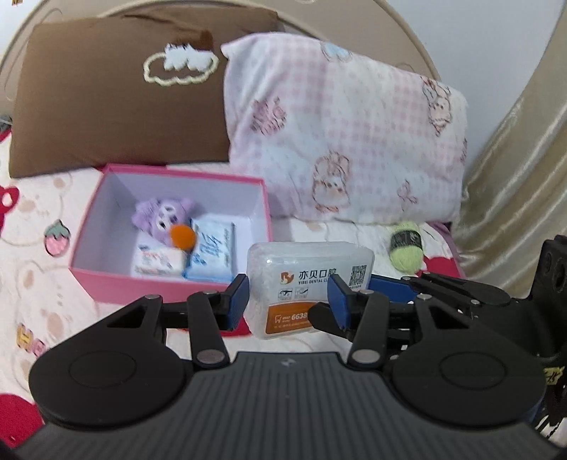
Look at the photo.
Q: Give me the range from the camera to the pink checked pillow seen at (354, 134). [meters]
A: 0.526
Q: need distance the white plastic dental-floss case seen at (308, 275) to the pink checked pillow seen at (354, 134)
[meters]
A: 0.450
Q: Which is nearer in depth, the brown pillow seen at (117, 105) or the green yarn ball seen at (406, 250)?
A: brown pillow
